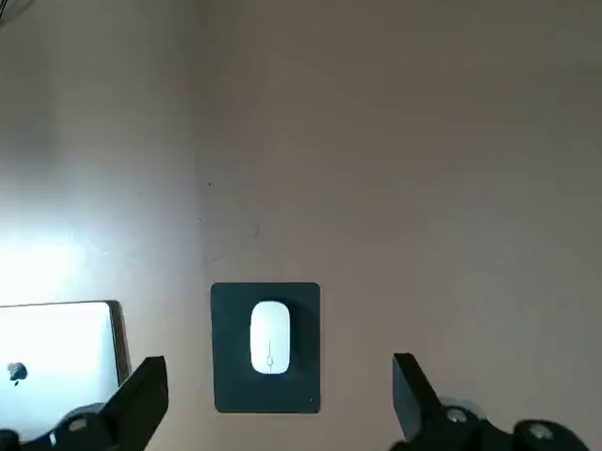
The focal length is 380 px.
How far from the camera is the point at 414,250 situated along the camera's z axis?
0.562 metres

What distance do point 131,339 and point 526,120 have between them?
669 mm

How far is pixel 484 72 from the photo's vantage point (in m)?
0.531

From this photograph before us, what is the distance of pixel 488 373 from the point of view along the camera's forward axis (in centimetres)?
57.8

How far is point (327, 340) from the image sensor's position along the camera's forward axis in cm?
58.2

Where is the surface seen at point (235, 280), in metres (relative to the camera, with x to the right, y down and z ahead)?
(-0.098, 0.082, 0.577)

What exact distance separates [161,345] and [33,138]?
363 mm

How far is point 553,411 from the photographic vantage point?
0.581 m

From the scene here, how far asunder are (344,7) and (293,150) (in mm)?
211

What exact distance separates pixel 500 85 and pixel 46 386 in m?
0.816

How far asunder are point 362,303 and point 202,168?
309 mm

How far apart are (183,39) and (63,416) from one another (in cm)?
60.6

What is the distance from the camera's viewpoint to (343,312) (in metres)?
0.576

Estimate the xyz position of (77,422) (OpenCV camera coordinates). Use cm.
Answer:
(-5.6, 5.0, 9.6)

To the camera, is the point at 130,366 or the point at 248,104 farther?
the point at 130,366

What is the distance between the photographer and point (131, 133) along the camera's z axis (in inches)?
21.96

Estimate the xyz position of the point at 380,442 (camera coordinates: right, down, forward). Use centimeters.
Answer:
(12.5, 34.0, 59.6)

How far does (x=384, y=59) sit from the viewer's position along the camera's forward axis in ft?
1.752

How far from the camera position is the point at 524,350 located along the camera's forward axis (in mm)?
573

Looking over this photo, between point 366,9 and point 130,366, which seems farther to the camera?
point 130,366

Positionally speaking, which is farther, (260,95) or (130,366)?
(130,366)
